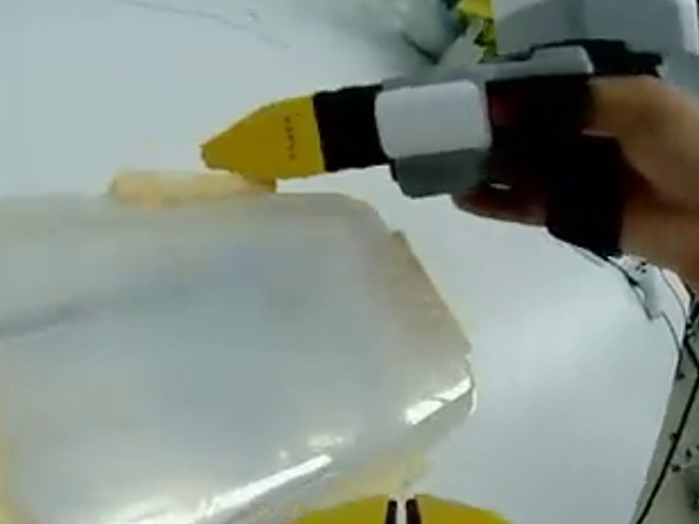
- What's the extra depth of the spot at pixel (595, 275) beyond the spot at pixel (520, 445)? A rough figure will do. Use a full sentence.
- The distance from the camera to the spot at pixel (595, 275) exceeds that to the spot at pixel (520, 445) by 342 millimeters.
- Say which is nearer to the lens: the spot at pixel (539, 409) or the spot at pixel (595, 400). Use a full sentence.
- Between the spot at pixel (539, 409) and the spot at pixel (595, 400), the one closer to the camera is the spot at pixel (539, 409).
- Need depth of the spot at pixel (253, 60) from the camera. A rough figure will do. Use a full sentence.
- The spot at pixel (253, 60) is at a depth of 372 millimeters.
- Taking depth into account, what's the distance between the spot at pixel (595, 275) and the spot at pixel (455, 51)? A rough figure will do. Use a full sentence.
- The distance of the spot at pixel (595, 275) from the spot at pixel (455, 51) is about 407 millimeters.
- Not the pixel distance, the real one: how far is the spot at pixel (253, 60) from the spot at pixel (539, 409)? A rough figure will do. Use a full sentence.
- The Euclidean distance from the spot at pixel (253, 60) to the spot at pixel (539, 409) measures 362 millimeters.
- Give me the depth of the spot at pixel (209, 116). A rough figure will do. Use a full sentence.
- The distance from the camera to the spot at pixel (209, 116) comes out to 294 millimeters.
